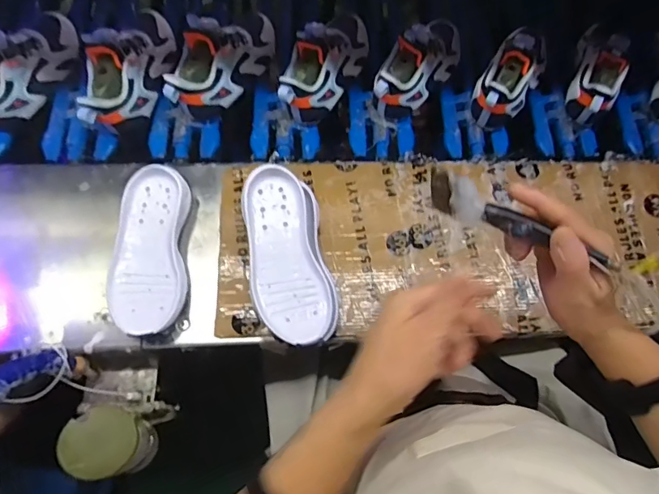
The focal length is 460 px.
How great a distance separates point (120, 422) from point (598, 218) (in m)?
0.617

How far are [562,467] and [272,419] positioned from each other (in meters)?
0.429

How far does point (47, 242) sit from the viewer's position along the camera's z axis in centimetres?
59.6

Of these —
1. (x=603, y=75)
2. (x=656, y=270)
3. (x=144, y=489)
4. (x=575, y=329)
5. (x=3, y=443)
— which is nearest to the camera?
(x=575, y=329)

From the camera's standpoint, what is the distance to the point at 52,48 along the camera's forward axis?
26.22 inches

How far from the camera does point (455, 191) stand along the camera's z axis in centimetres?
35.8

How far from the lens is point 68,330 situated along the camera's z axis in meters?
0.547

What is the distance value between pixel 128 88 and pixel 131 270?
0.788ft

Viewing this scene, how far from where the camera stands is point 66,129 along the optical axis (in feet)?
2.189

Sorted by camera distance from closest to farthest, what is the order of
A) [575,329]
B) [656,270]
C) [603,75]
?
1. [575,329]
2. [656,270]
3. [603,75]

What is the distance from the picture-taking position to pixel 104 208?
1.965 feet

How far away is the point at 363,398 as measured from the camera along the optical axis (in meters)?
0.329

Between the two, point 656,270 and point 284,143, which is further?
point 284,143

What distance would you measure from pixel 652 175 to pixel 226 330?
0.578 m

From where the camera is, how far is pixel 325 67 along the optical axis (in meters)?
0.611

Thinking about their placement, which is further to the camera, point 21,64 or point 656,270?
point 21,64

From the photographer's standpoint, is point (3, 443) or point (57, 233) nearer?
point (57, 233)

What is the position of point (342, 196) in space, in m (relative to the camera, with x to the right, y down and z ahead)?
(0.019, -0.065, 0.589)

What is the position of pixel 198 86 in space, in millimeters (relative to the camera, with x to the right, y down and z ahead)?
(-164, -205, 611)

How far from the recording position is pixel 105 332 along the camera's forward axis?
1.803 ft

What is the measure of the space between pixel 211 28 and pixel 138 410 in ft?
1.562

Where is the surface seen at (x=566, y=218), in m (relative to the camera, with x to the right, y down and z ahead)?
(0.177, -0.021, 0.323)

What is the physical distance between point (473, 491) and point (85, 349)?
1.528 feet
